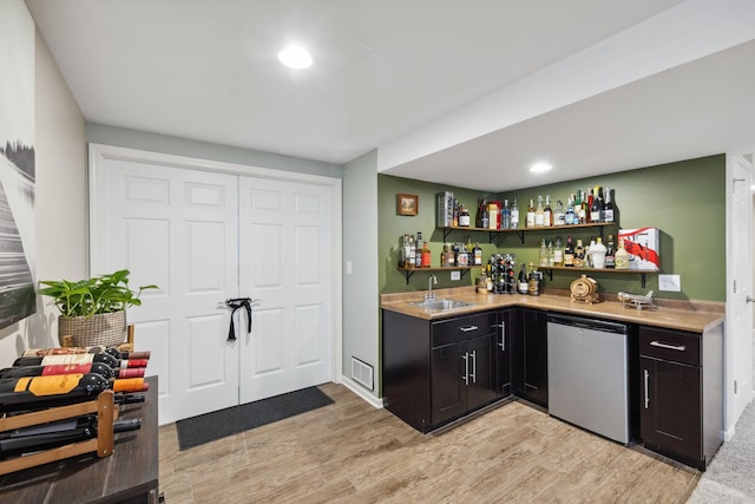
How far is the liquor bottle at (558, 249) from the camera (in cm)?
335.0
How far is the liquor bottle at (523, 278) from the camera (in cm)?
357.3
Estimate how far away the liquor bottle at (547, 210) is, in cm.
338.1
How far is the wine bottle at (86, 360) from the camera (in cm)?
95.4
